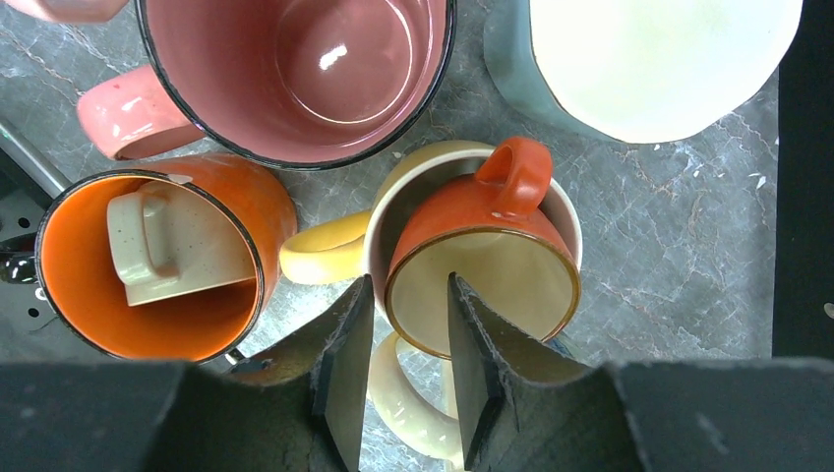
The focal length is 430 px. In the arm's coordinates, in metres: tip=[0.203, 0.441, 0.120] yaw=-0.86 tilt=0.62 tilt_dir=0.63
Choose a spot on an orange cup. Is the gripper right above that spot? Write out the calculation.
Orange cup: at (483, 225)
Where the gripper would land: (410, 285)
Gap right in the image ≈ 0.020 m
Gap up in the image ≈ 0.026 m
Image right, in the arm's axes = (cos(yaw), sin(yaw)) = (cos(-0.86), sin(-0.86)) = (0.652, -0.758)
Image up, in the arm's axes = (-sin(yaw), cos(yaw)) = (0.758, 0.652)
Move = gap right × image right + gap up × image up = 0.020 × (0.652, -0.758) + 0.026 × (0.758, 0.652) = (0.033, 0.002) m
Goal = tip + move = (0.203, 0.441) + (0.033, 0.002) = (0.236, 0.443) m
Length of the move = √(0.033² + 0.002²) = 0.033 m
Lined up (within 0.02 m)? 0.033 ≥ 0.02, so no
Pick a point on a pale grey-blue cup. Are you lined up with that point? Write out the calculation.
Pale grey-blue cup: at (648, 60)
Where the gripper would land: (410, 285)
Gap right in the image ≈ 0.074 m
Gap up in the image ≈ 0.074 m
Image right, in the arm's axes = (cos(yaw), sin(yaw)) = (cos(-0.86), sin(-0.86)) = (0.652, -0.758)
Image up, in the arm's axes = (-sin(yaw), cos(yaw)) = (0.758, 0.652)
Move = gap right × image right + gap up × image up = 0.074 × (0.652, -0.758) + 0.074 × (0.758, 0.652) = (0.104, -0.008) m
Goal = tip + move = (0.203, 0.441) + (0.104, -0.008) = (0.307, 0.433) m
Length of the move = √(0.104² + (-0.008)²) = 0.104 m
Lined up (within 0.02 m)? 0.104 ≥ 0.02, so no
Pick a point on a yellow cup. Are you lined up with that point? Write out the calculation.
Yellow cup: at (319, 246)
Where the gripper would land: (410, 285)
Gap right in the image ≈ -0.036 m
Gap up in the image ≈ 0.007 m
Image right, in the arm's axes = (cos(yaw), sin(yaw)) = (cos(-0.86), sin(-0.86)) = (0.652, -0.758)
Image up, in the arm's axes = (-sin(yaw), cos(yaw)) = (0.758, 0.652)
Move = gap right × image right + gap up × image up = -0.036 × (0.652, -0.758) + 0.007 × (0.758, 0.652) = (-0.018, 0.032) m
Goal = tip + move = (0.203, 0.441) + (-0.018, 0.032) = (0.185, 0.473) m
Length of the move = √((-0.018)² + 0.032²) = 0.037 m
Lined up (within 0.02 m)? 0.037 ≥ 0.02, so no
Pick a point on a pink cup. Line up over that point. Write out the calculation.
Pink cup: at (295, 69)
Where the gripper would land: (410, 285)
Gap right in the image ≈ -0.055 m
Gap up in the image ≈ 0.082 m
Image right, in the arm's axes = (cos(yaw), sin(yaw)) = (cos(-0.86), sin(-0.86)) = (0.652, -0.758)
Image up, in the arm's axes = (-sin(yaw), cos(yaw)) = (0.758, 0.652)
Move = gap right × image right + gap up × image up = -0.055 × (0.652, -0.758) + 0.082 × (0.758, 0.652) = (0.026, 0.095) m
Goal = tip + move = (0.203, 0.441) + (0.026, 0.095) = (0.229, 0.536) m
Length of the move = √(0.026² + 0.095²) = 0.098 m
Lined up before the move (within 0.02 m)? 0.098 ≥ 0.02, so no
